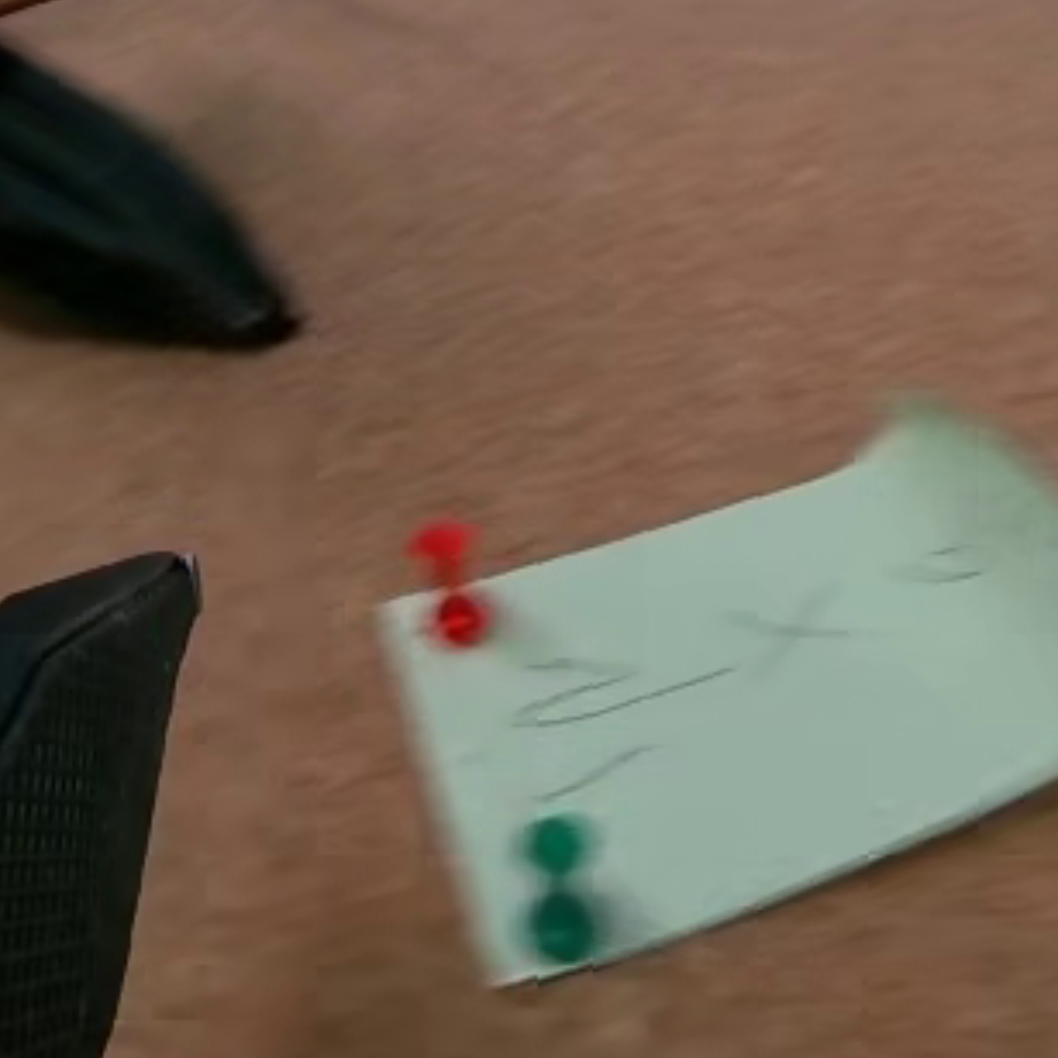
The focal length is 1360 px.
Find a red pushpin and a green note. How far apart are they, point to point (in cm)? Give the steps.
Red pushpin: pixel (442, 546), depth ≈ 15.4 cm
Green note: pixel (780, 690), depth ≈ 14.7 cm
Offset across the image ≈ 4.0 cm
Depth offset = 15.4 − 14.7 = 0.7 cm
Total distance = √(offset across the image² + depth offset²) = √(4.0² + 0.7²) = 4.1 cm
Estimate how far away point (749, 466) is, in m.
0.17
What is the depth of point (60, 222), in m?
0.20
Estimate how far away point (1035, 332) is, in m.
0.19
